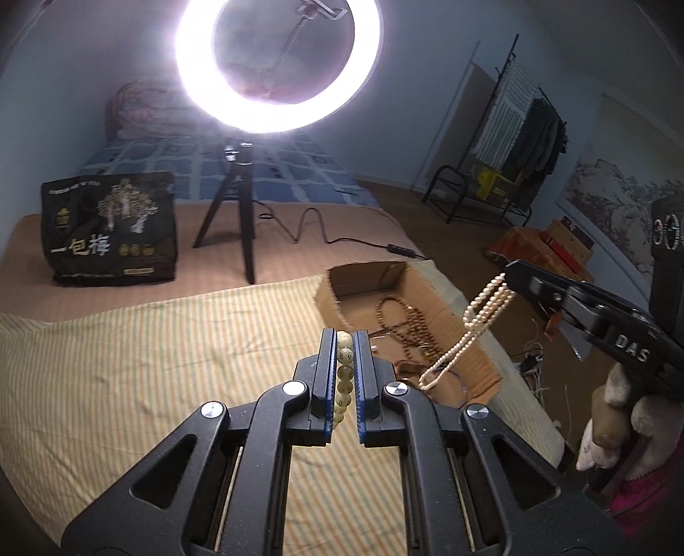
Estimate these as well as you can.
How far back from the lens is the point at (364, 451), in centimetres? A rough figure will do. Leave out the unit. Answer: 24
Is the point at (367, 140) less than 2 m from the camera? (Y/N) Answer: Y
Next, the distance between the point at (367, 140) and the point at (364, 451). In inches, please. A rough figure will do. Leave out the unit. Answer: 74
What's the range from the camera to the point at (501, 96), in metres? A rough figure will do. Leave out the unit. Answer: 1.34
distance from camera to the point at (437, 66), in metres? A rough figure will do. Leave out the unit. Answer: 1.43
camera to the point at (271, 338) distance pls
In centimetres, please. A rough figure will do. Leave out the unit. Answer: 32
